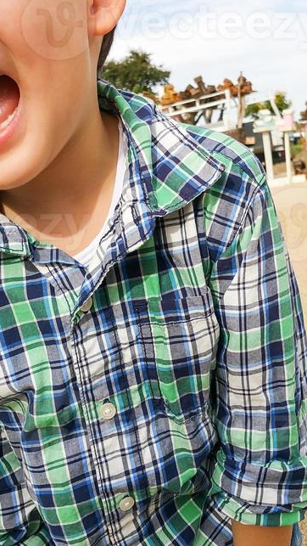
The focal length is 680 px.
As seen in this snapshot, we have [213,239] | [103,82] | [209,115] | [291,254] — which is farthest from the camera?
[209,115]

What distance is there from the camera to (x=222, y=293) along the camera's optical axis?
3.61 feet

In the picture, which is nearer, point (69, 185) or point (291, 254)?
point (69, 185)

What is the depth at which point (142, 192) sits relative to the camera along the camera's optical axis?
1094mm

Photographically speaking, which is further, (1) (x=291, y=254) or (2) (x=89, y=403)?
(1) (x=291, y=254)

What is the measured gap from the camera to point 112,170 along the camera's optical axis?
47.6 inches

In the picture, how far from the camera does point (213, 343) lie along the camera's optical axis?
1117 millimetres

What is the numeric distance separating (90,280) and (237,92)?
16388 mm

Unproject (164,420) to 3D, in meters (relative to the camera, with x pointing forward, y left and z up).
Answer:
(1.13, -0.02, -0.24)

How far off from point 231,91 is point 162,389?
646 inches

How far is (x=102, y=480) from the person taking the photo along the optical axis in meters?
1.11

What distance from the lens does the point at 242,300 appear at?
42.6 inches

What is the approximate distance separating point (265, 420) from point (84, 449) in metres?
0.29

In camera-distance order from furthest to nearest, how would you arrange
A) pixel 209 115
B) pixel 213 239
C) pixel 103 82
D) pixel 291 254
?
1. pixel 209 115
2. pixel 291 254
3. pixel 103 82
4. pixel 213 239

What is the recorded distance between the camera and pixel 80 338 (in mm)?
1079

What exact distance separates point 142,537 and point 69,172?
63 centimetres

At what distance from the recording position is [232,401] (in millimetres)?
1130

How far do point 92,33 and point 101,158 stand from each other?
0.69ft

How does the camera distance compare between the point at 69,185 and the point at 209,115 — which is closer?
the point at 69,185

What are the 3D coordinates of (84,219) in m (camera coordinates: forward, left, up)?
(1.19, 0.12, 0.09)

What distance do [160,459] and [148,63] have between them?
34.3 m

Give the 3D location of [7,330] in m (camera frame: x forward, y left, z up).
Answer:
(1.09, 0.23, -0.09)

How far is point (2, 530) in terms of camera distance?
1184 millimetres
